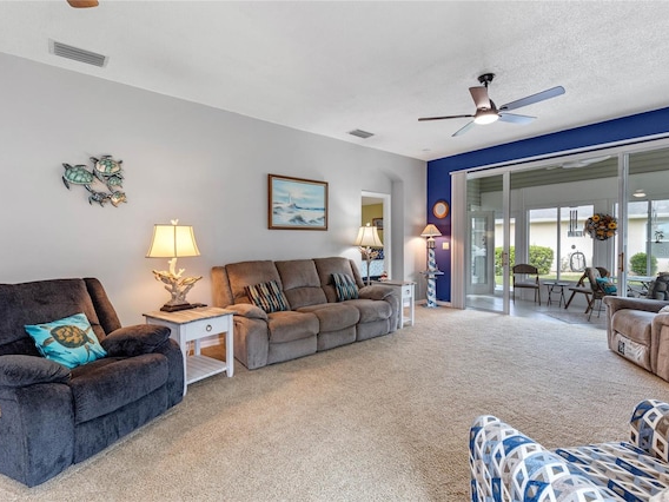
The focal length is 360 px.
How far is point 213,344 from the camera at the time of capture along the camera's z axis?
414 centimetres

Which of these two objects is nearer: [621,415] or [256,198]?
[621,415]

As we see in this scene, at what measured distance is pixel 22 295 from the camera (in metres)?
2.40

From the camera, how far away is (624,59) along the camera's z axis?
3122 millimetres

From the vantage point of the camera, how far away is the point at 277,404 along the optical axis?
8.75 feet

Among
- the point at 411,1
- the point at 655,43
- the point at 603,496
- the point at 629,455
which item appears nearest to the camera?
the point at 603,496

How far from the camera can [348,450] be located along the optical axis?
2.09 metres

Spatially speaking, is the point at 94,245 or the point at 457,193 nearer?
the point at 94,245

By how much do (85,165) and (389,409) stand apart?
3375mm

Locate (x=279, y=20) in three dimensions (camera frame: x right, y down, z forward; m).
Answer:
(-0.38, -1.60, 2.46)

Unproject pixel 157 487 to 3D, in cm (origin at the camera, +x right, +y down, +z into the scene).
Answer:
(-89, 118, 175)

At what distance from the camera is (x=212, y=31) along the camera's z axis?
2.58m

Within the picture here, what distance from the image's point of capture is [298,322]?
11.8 ft

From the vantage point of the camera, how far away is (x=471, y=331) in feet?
16.0

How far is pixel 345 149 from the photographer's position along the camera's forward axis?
5590 mm

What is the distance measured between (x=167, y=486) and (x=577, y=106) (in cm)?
529

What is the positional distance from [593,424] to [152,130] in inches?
176

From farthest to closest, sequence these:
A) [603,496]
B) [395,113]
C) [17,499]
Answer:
[395,113] → [17,499] → [603,496]

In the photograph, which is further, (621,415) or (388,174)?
(388,174)

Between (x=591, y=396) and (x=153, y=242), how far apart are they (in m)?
3.87

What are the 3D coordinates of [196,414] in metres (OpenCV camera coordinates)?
(-0.99, 1.17, 2.51)

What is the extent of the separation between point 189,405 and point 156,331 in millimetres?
622

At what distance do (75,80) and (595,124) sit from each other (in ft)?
20.1
